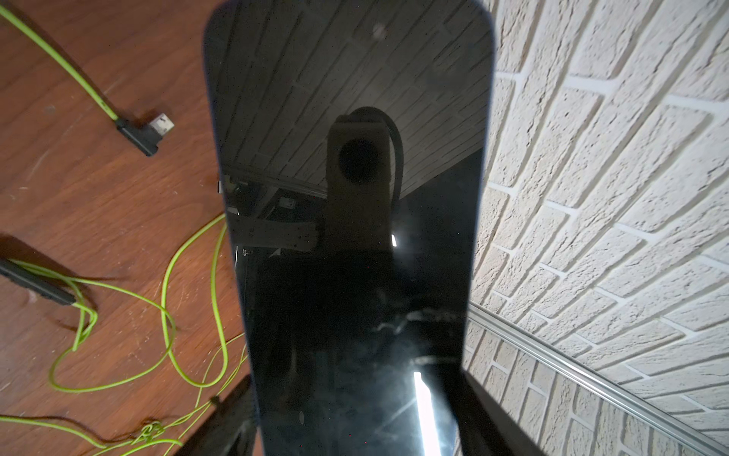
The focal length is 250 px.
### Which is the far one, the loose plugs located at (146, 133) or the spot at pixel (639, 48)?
The spot at pixel (639, 48)

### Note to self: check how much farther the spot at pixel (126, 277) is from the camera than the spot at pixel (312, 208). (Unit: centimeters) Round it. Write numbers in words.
Nine centimetres

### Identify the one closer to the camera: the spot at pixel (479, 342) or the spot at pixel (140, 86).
The spot at pixel (140, 86)

